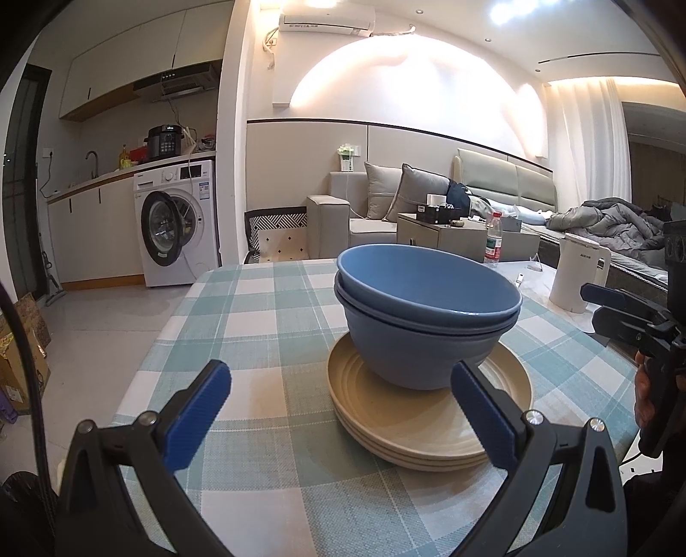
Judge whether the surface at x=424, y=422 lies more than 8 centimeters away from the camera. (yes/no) Yes
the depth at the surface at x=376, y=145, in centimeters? 205.5
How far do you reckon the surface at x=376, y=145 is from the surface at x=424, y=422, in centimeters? 230.8
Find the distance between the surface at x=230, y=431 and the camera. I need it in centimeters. 18.9
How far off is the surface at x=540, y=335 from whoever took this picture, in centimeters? 32.6
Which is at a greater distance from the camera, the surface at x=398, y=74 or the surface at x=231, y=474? surface at x=398, y=74
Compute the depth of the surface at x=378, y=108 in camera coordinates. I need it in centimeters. 194.7
